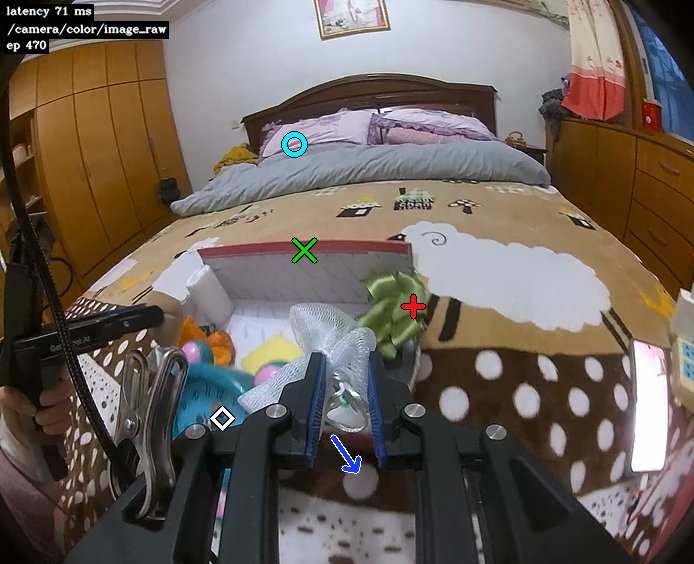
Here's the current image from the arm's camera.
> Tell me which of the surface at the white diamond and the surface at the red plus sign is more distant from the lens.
the surface at the red plus sign
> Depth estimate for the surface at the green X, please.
0.273 m
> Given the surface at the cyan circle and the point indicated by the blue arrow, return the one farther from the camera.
the surface at the cyan circle
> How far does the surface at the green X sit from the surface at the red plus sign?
0.129 m
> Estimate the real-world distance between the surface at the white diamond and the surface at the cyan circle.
1.590 m
